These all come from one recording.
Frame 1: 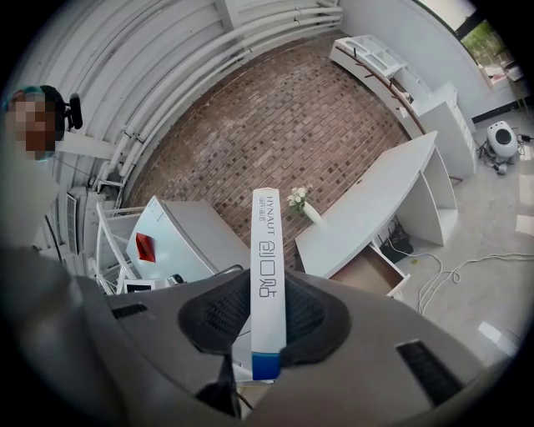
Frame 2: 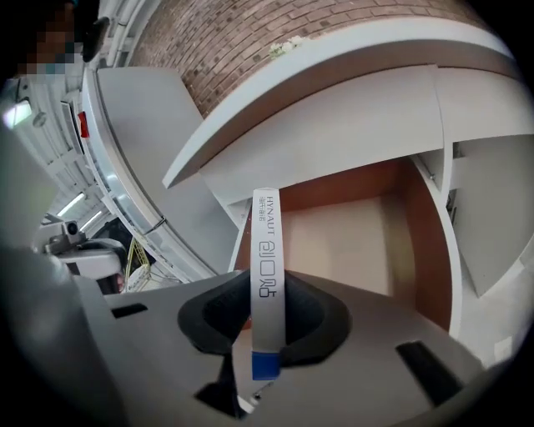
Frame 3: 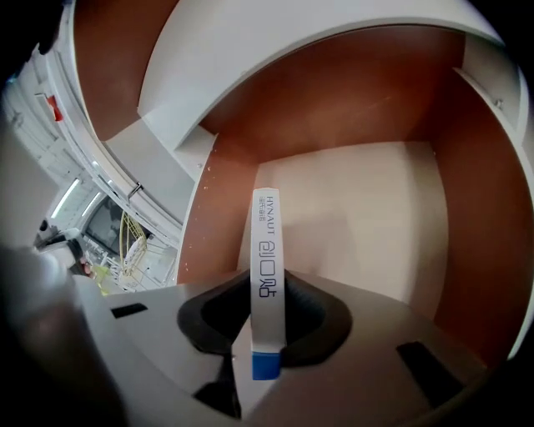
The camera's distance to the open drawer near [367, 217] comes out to 11cm.
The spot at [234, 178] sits 20cm from the camera.
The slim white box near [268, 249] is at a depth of 9cm.
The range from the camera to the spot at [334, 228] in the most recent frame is 13cm.
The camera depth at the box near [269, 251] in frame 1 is 9cm.
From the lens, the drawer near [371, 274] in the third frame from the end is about 50cm away.
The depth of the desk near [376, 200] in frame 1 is 55cm.
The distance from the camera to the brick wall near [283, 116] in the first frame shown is 98cm.
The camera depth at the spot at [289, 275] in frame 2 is 9cm.
